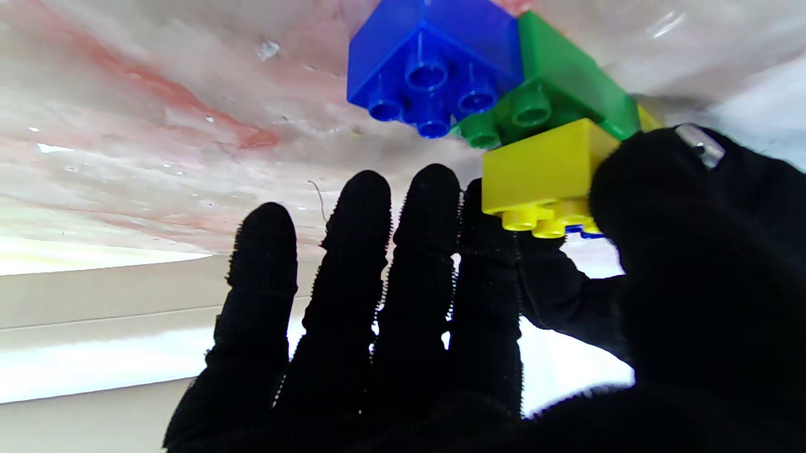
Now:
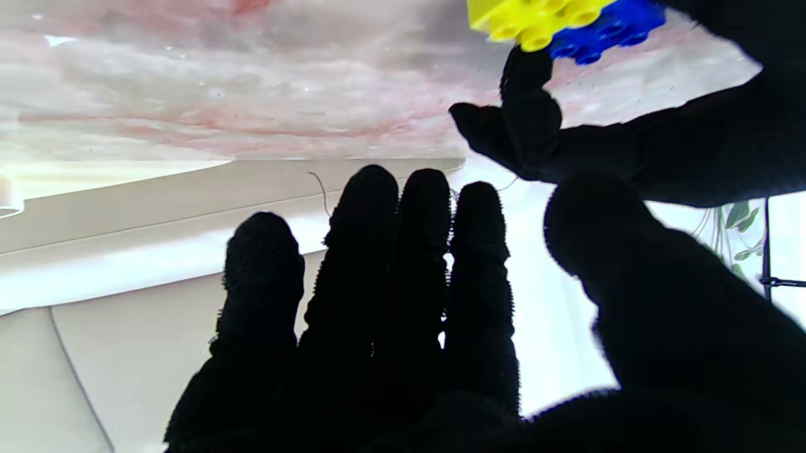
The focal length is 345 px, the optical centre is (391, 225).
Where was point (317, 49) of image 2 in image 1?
[317, 180]
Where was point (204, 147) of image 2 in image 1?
[186, 242]
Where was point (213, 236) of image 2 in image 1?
[174, 335]
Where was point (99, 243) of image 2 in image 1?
[42, 333]
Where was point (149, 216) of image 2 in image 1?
[108, 307]
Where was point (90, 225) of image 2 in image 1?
[39, 312]
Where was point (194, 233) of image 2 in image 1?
[153, 330]
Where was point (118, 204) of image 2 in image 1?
[77, 291]
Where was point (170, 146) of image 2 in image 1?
[150, 238]
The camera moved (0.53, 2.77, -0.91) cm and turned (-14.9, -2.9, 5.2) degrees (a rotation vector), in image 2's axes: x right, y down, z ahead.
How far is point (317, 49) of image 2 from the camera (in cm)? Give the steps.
In image 1: (317, 180)
Lens distortion: small
Corrected for the turn = (317, 180) rotated by (14.9, 2.9, -5.2) degrees = (323, 91)
Parallax in y = 91 - 49 = 42 px
Pixels from centre = 91 - 225 = -134 px
Depth = (focal length * move down - pixels from centre * move ahead) / parallax = (345 * 2.77 - (-134) * (-0.91)) / 42 = (955.65 - 121.94) / 42 = 833.71 / 42 = 19.9 cm
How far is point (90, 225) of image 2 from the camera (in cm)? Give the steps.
In image 1: (39, 312)
Lens distortion: too large to triangulate
Depth by eye ≈ 40.9 cm
